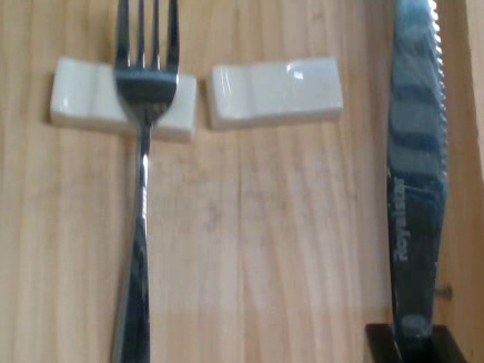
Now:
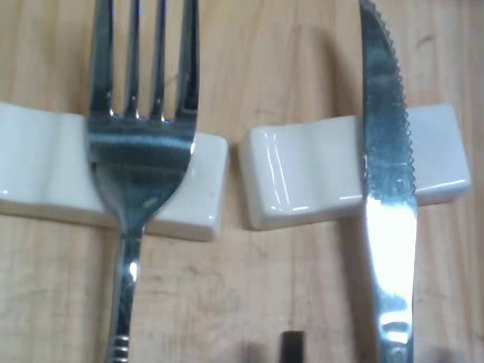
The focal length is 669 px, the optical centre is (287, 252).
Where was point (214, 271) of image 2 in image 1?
[192, 159]
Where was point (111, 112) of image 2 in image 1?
[129, 62]
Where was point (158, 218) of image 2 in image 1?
[158, 125]
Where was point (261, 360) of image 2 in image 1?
[221, 210]
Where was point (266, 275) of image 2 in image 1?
[224, 162]
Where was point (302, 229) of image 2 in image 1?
[244, 134]
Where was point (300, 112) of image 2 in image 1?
[240, 60]
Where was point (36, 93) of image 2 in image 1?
[78, 54]
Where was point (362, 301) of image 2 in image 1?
[282, 176]
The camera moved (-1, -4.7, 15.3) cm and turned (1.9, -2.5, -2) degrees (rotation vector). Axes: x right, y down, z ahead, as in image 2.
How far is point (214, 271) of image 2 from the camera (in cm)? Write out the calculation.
In image 1: (192, 159)
Lens distortion: small
With the camera's turn undone = (192, 159) rotated by (-1.9, 2.5, 2) degrees = (225, 179)
Disparity in y = 179 - 271 = -92 px
Pixels from centre = 179 - 252 = -73 px
Depth = (focal length × move down - pixels from centre × move ahead) / disparity = (669 × (-4.7) - (-73) × 15.3) / (-92) = (-3144.3 - (-1116.9)) / (-92) = -2027.4 / (-92) = 22.0 cm
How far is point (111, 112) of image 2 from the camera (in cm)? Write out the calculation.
In image 1: (129, 62)
Lens distortion: small
With the camera's turn undone = (129, 62) rotated by (-1.9, 2.5, 2) degrees = (167, 83)
Disparity in x = 167 - 111 = 56 px
Pixels from centre = 167 - 287 = -120 px
Depth = (focal length × move right - pixels from centre × move ahead) / disparity = (669 × (-1) - (-120) × 15.3) / 56 = (-669 - (-1836)) / 56 = 1167 / 56 = 20.8 cm
